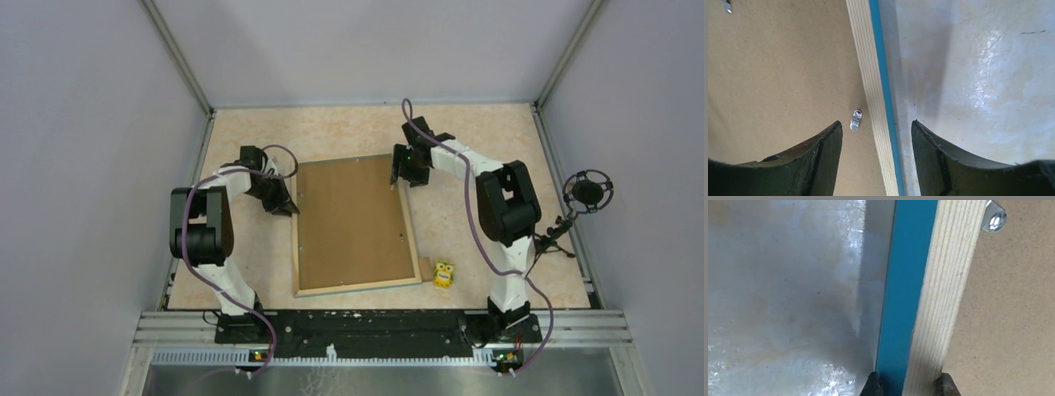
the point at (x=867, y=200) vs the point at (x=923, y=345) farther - the point at (x=923, y=345)
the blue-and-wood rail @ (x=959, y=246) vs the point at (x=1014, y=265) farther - the point at (x=1014, y=265)
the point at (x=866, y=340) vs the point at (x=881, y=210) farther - the point at (x=866, y=340)
